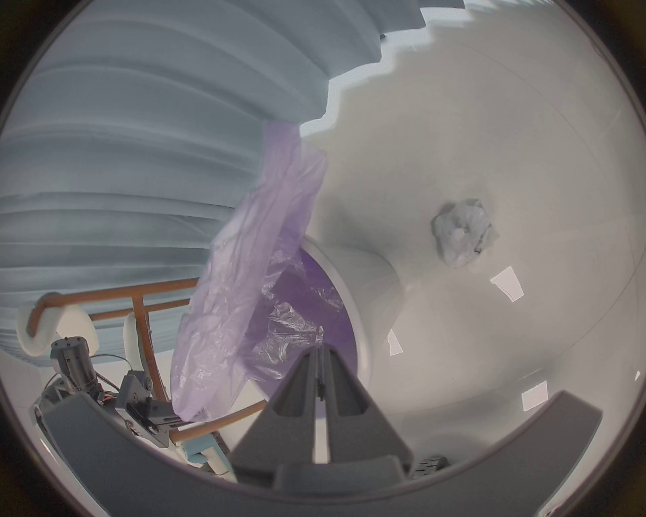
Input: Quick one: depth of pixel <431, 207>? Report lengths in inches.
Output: 10.6 inches, roughly.
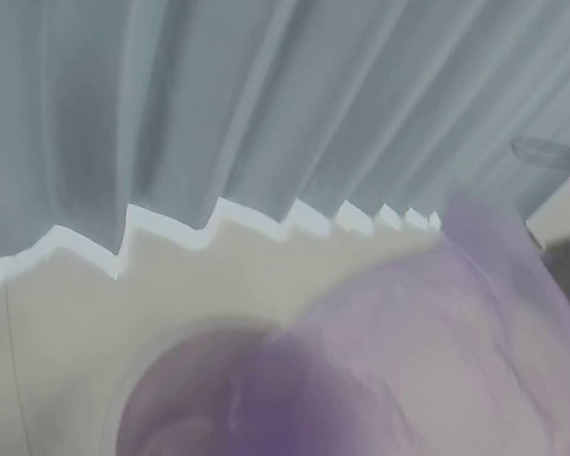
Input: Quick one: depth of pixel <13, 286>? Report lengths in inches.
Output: 15.3 inches, roughly.
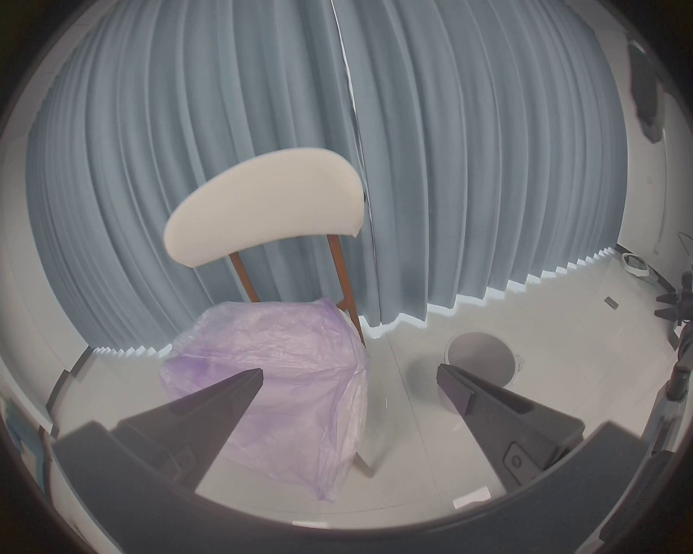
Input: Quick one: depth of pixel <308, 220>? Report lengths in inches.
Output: 13.7 inches, roughly.
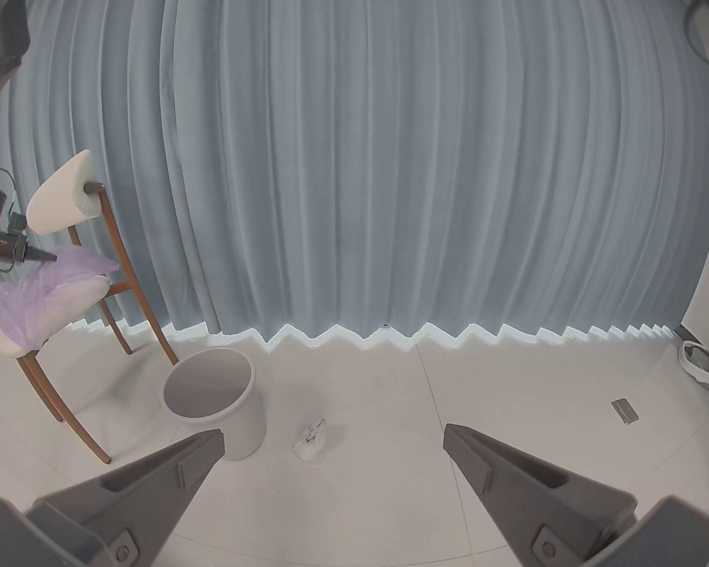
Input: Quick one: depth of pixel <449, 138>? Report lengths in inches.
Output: 25.1 inches, roughly.
